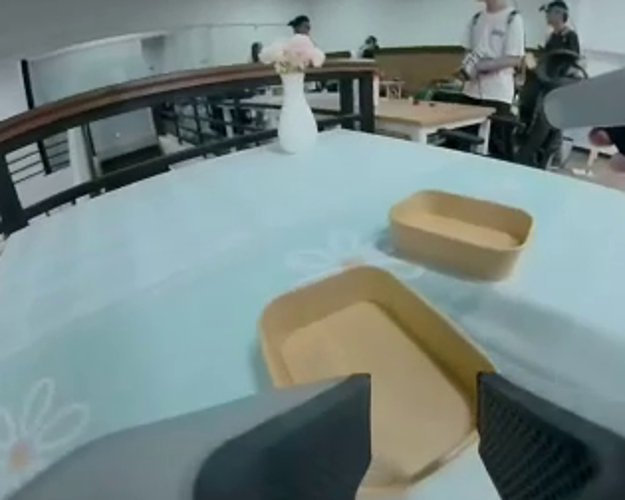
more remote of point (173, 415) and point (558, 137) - Point (558, 137).
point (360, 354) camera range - 22.9 centimetres.
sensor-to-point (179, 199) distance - 59.2 centimetres.
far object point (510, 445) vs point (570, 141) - Point (570, 141).
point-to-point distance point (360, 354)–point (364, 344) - 1.0 centimetres.
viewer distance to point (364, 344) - 23.6 centimetres.
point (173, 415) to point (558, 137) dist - 166.3 centimetres.
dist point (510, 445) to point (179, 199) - 63.0 centimetres.
